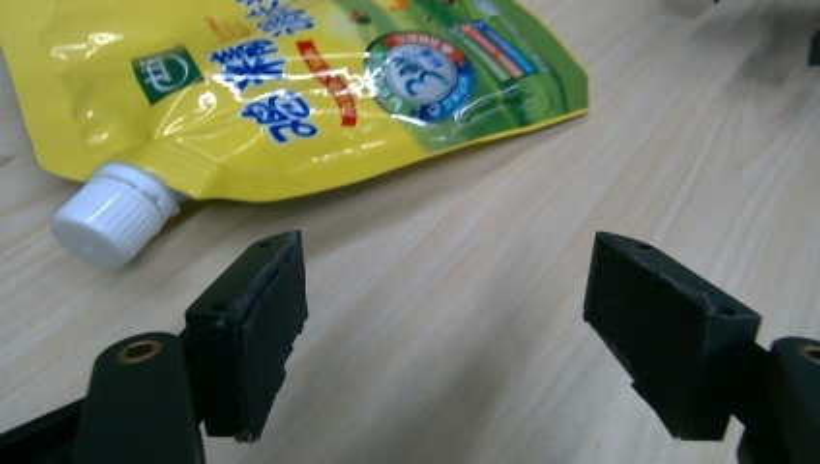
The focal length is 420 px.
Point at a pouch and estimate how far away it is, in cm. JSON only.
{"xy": [308, 87], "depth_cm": 14.8}
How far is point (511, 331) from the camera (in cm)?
13.3
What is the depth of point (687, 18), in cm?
24.6
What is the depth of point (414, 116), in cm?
15.3
